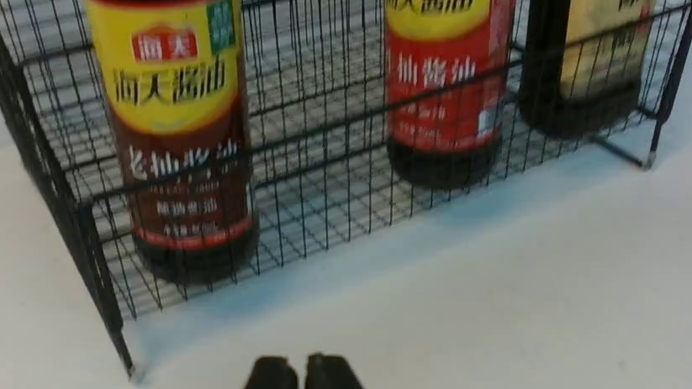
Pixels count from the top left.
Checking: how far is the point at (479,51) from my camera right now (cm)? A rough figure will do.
39

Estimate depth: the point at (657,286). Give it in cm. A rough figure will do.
43

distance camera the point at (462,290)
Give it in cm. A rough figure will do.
42

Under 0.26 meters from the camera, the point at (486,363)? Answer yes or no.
no

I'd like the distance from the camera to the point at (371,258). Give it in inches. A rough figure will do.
17

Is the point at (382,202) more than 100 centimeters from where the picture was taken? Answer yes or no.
no

